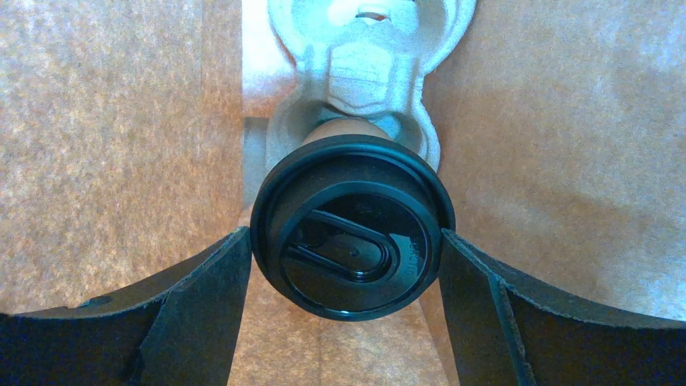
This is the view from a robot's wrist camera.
the black lid, width
7.6 centimetres.
camera to the black lid distance pls
13.2 centimetres.
